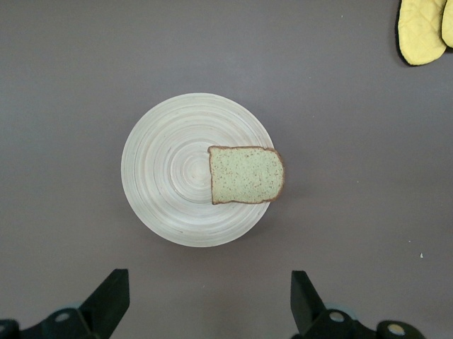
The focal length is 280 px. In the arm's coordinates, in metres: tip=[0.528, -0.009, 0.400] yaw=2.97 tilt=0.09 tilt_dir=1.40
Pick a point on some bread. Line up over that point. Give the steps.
Bread: at (248, 174)
Where the gripper would land: (223, 171)
Offset right in the picture ≈ 0.047 m
Offset up in the picture ≈ -0.006 m
Picture right, in the arm's axes = (cos(yaw), sin(yaw)) = (cos(2.97), sin(2.97)) = (-0.985, 0.171)
Picture up, in the arm's axes = (-sin(yaw), cos(yaw)) = (-0.171, -0.985)
Move = offset right × picture right + offset up × picture up = 0.047 × (-0.985, 0.171) + (-0.006) × (-0.171, -0.985) = (-0.045, 0.014) m
Goal = tip + move = (0.528, -0.009) + (-0.045, 0.014) = (0.483, 0.005) m
Length of the move = √((-0.045)² + 0.014²) = 0.047 m
Lined up before moving (within 0.02 m)? 0.047 ≥ 0.02, so no
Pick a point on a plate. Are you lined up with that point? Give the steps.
Plate: at (165, 176)
Where the gripper would land: (223, 171)
Offset right in the picture ≈ -0.116 m
Offset up in the picture ≈ -0.011 m
Picture right, in the arm's axes = (cos(yaw), sin(yaw)) = (cos(2.97), sin(2.97)) = (-0.985, 0.171)
Picture up, in the arm's axes = (-sin(yaw), cos(yaw)) = (-0.171, -0.985)
Move = offset right × picture right + offset up × picture up = -0.116 × (-0.985, 0.171) + (-0.011) × (-0.171, -0.985) = (0.116, -0.009) m
Goal = tip + move = (0.528, -0.009) + (0.116, -0.009) = (0.644, -0.018) m
Length of the move = √(0.116² + (-0.009)²) = 0.116 m
Lined up (within 0.02 m)? 0.116 ≥ 0.02, so no
